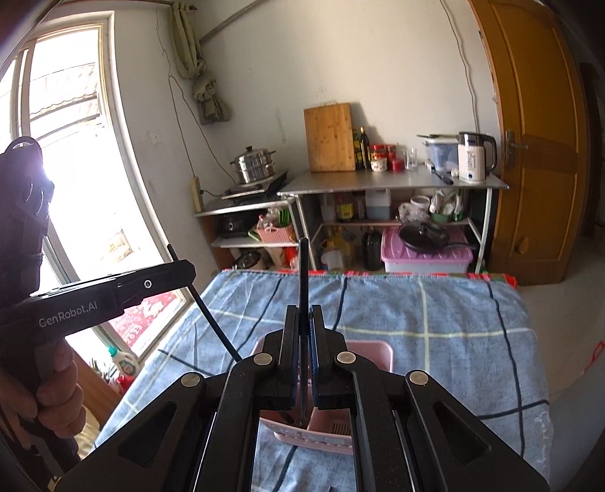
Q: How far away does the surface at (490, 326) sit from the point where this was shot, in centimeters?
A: 30.1
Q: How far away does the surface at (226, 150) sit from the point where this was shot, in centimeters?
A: 165.2
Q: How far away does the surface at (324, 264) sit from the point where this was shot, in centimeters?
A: 153.8
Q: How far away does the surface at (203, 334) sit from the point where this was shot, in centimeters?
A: 46.1
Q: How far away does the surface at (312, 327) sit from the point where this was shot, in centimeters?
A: 10.0
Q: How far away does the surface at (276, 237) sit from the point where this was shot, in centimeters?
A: 135.8
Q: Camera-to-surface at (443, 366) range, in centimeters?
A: 28.1
